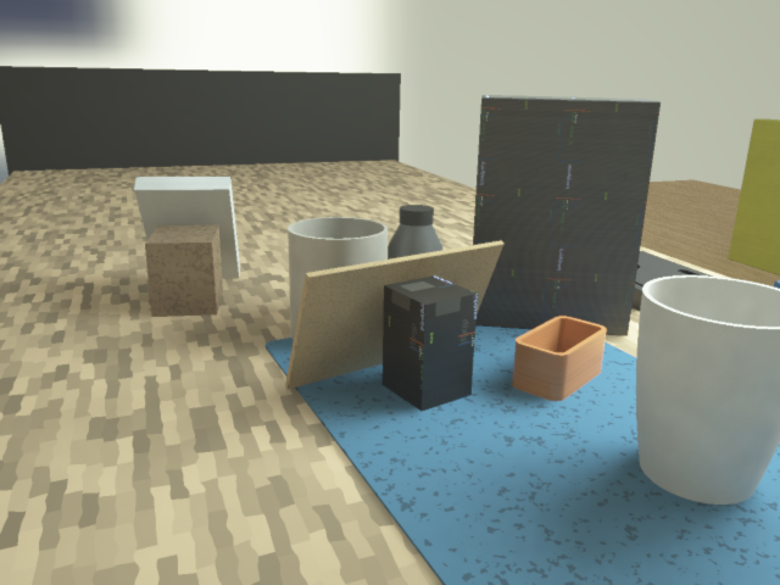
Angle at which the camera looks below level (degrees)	18
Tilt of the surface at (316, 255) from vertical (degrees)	0
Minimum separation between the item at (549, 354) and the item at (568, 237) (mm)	59
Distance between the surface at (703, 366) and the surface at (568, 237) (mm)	258
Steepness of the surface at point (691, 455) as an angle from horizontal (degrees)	81
